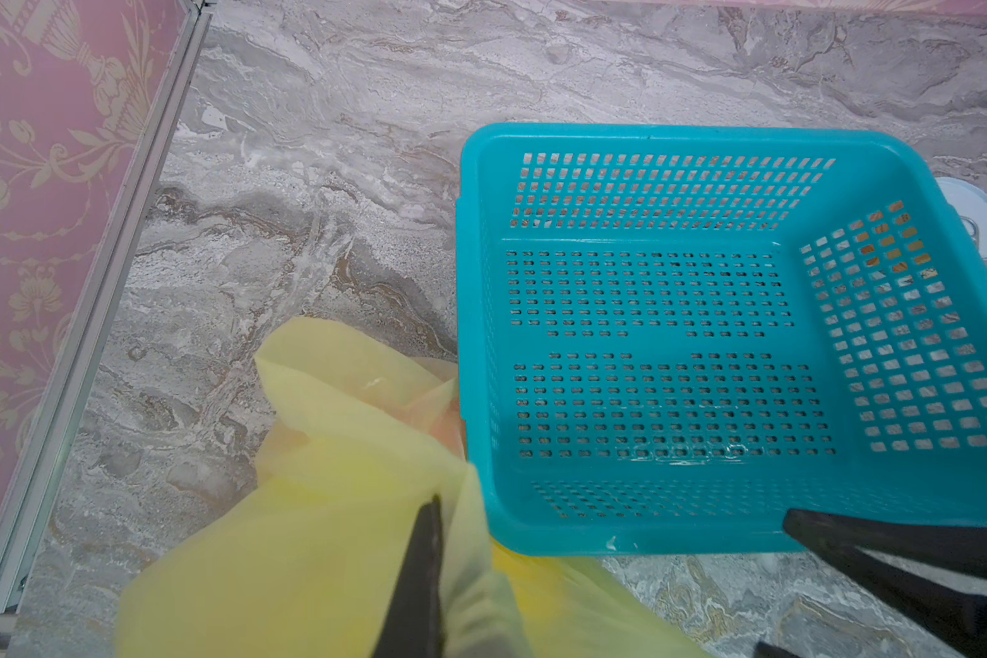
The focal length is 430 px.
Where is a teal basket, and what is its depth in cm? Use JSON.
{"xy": [745, 342], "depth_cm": 37.0}
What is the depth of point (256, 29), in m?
0.50
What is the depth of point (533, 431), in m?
0.34
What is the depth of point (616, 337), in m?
0.37
